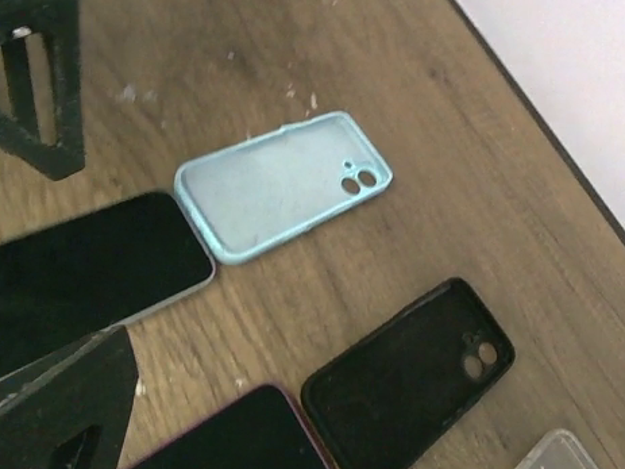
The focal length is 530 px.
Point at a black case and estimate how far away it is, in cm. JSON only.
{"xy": [379, 404], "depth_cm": 32.4}
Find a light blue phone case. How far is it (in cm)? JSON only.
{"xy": [255, 192], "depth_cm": 36.5}
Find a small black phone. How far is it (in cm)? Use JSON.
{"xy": [253, 454], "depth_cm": 27.6}
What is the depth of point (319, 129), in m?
0.420
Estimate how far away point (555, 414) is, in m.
0.381
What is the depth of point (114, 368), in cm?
8.9
